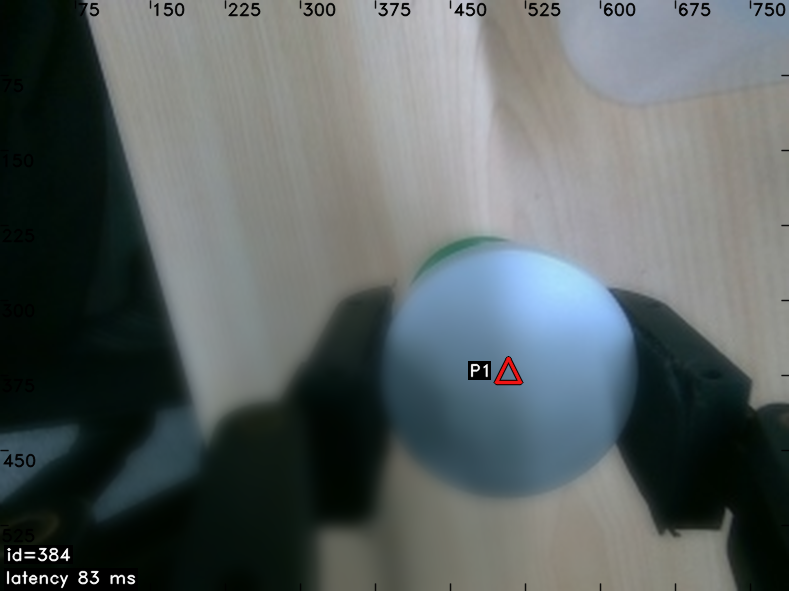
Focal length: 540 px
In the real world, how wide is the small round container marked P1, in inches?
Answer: Best guess: 1.6 inches.
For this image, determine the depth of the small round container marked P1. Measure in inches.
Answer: The small round container marked P1 sits about 3.2 inches away.
